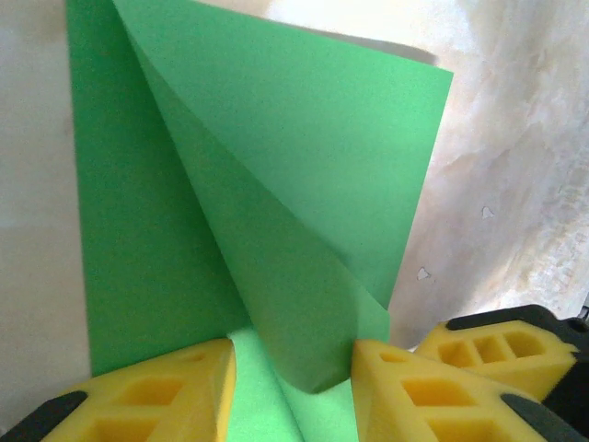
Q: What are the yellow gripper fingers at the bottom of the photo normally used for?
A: Grasping and holding objects
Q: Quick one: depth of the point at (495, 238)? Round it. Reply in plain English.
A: In camera coordinates, the point at (495, 238) has a depth of 19cm.
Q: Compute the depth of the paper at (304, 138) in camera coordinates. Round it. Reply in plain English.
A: In camera coordinates, the paper at (304, 138) has a depth of 8cm.
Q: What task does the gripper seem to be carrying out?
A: It seems to be folding a sheet of paper.
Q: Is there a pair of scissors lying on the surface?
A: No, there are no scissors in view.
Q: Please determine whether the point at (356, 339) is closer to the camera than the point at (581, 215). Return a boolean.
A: True
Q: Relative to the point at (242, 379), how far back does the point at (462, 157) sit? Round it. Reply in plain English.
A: Relative to the camera, the point at (462, 157) is deeper than the point at (242, 379) by 4cm.
